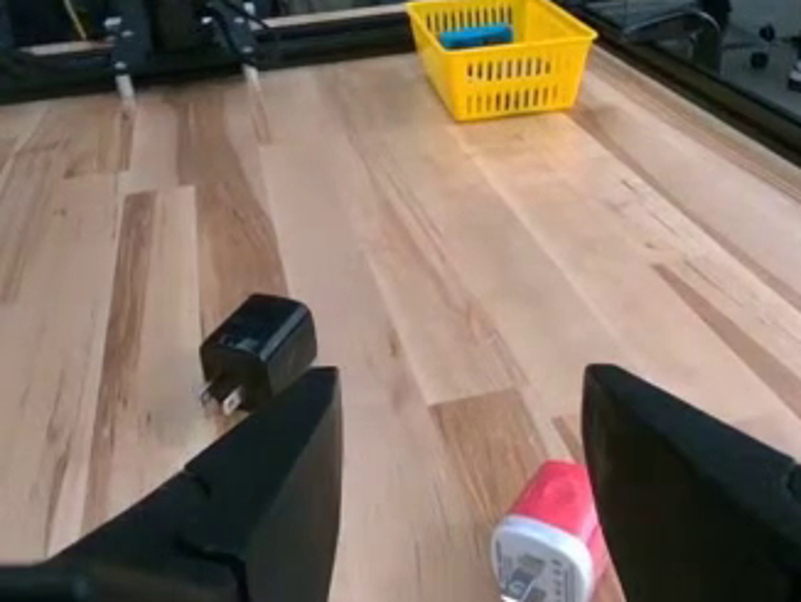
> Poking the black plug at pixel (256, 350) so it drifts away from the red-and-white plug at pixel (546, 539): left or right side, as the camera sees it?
Right
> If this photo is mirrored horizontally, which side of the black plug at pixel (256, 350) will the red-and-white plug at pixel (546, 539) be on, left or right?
Left
